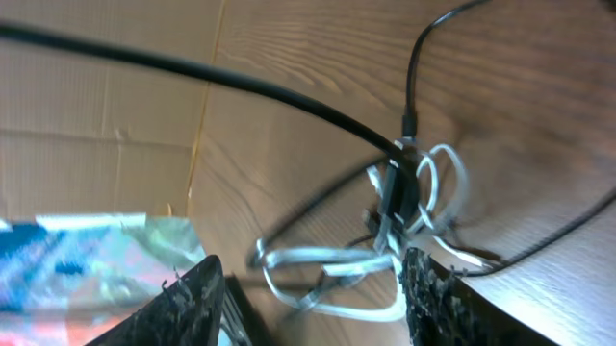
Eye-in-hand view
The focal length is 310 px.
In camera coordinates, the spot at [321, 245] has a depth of 15.2 inches.
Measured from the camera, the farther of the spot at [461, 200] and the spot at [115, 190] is the spot at [115, 190].
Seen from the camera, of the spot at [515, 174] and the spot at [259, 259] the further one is the spot at [259, 259].
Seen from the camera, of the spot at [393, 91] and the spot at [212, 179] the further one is the spot at [212, 179].
